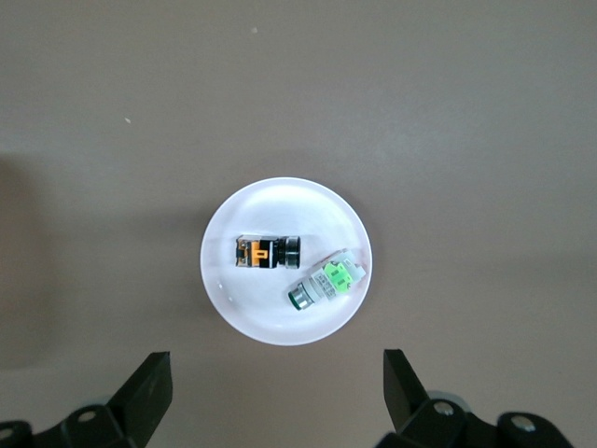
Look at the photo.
### Would you say the orange switch near 267,253 is left or right of the gripper?
[A] left [B] right
A

### What's the straight-line gap from fingertip to the small pale pink plate near 281,331?
[A] 14.5cm [B] 8.5cm [C] 24.5cm
C

### For the orange switch near 267,253, give the up-or-down offset from the gripper's boresight in the wrist image.
0.8cm up.

### Depth of the orange switch near 267,253 from the viewer?
[A] 66.3cm [B] 120.6cm [C] 36.5cm [D] 219.2cm
C

